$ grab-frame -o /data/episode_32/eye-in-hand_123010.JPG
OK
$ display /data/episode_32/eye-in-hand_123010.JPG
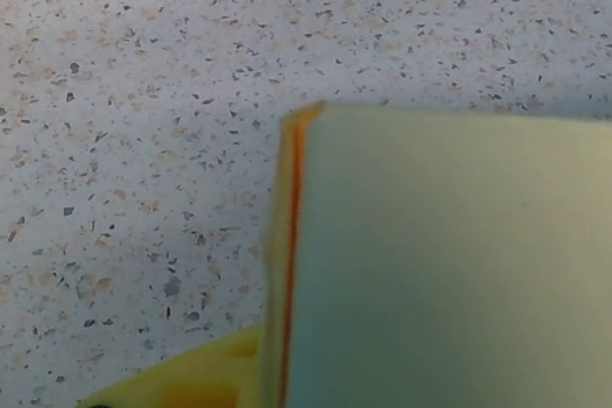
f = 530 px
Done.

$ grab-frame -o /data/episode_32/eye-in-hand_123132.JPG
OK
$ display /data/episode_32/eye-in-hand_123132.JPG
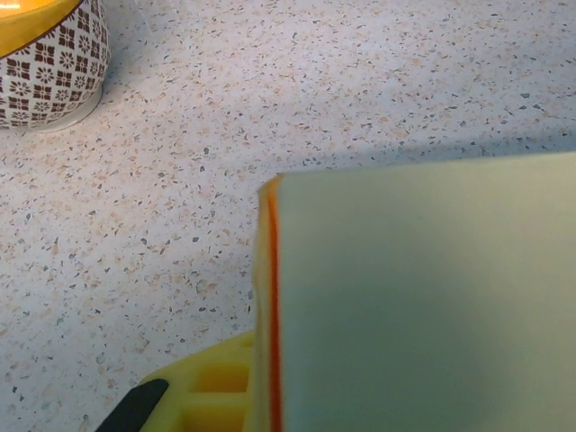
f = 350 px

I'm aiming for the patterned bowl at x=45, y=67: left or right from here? Left.
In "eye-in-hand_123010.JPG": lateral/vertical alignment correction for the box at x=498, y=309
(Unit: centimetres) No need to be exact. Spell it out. Two centimetres right and four centimetres up.
